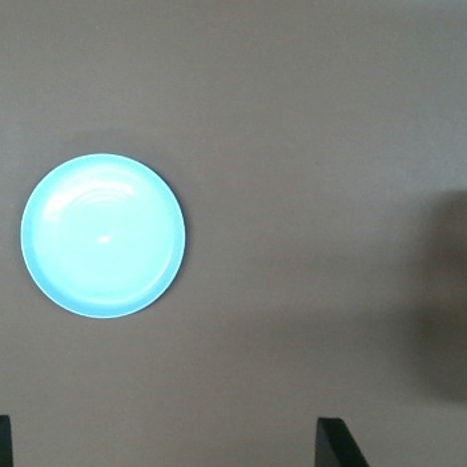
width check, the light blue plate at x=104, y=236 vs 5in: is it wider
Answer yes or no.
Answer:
yes
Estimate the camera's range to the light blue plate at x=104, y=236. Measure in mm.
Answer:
Somewhere near 594mm.
